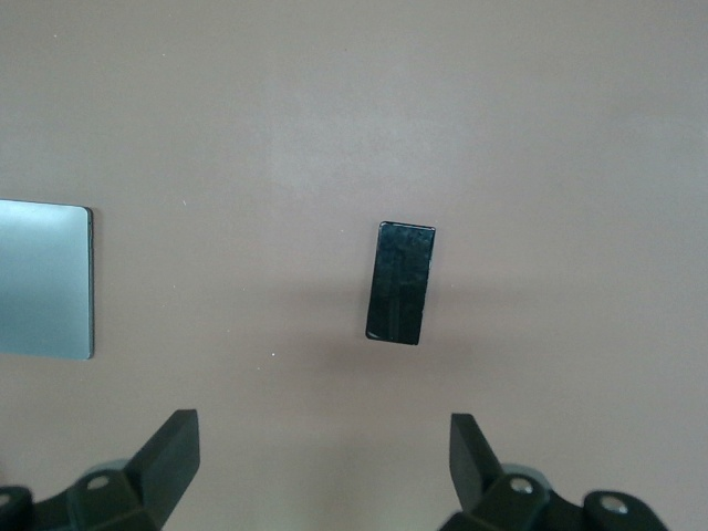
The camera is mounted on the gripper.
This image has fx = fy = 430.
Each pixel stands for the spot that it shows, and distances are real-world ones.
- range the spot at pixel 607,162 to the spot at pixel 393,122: 27.6 centimetres
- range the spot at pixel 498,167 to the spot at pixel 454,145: 6.3 centimetres
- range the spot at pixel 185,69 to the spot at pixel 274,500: 60.6 centimetres
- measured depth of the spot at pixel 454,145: 54.1 centimetres
